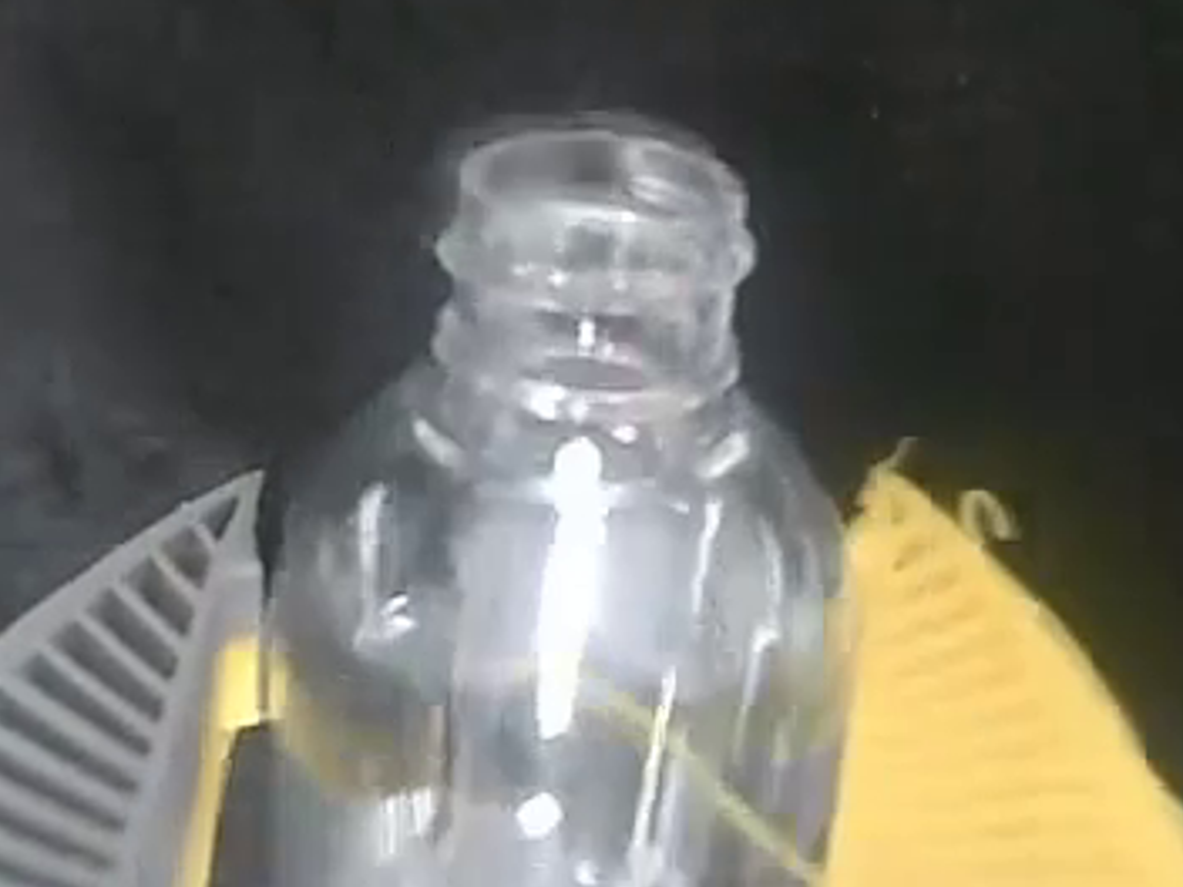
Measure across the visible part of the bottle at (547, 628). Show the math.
Physical size ≈ 5.2 cm
Opposite edges: (267, 628), (848, 628)
Size in pixels = 848 - 267 = 581 px
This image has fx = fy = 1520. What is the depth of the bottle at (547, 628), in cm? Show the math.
Depth = focal length · physical size / size in pixels = 1520 · 5.2 / 581 = 13.6 cm
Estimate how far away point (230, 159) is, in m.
0.123
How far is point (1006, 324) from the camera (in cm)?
12.8
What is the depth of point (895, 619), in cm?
13.2
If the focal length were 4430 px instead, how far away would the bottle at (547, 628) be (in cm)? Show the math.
Depth = focal length · physical size / size in pixels = 4430 · 5.2 / 581 = 39.6 cm
